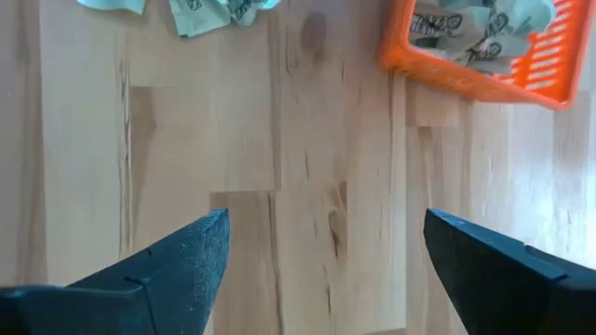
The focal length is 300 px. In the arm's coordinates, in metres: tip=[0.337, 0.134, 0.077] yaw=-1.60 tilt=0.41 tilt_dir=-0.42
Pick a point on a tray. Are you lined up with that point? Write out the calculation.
Tray: at (465, 79)
Where the gripper would land: (295, 199)
Gap right in the image ≈ 0.093 m
Gap up in the image ≈ 0.071 m
Image right, in the arm's axes = (cos(yaw), sin(yaw)) = (cos(-1.60), sin(-1.60)) = (-0.029, -1.000)
Image up, in the arm's axes = (-sin(yaw), cos(yaw)) = (1.000, -0.029)
Move = gap right * image right + gap up * image up = 0.093 * (-0.029, -1.000) + 0.071 * (1.000, -0.029) = (0.068, -0.095) m
Target = tip + move = (0.337, 0.134) + (0.068, -0.095) = (0.405, 0.039) m
Distance to move = sqrt(0.068^2 + (-0.095)^2) = 0.117 m
Lined up (within 0.02 m)? 0.117 >= 0.02, so no
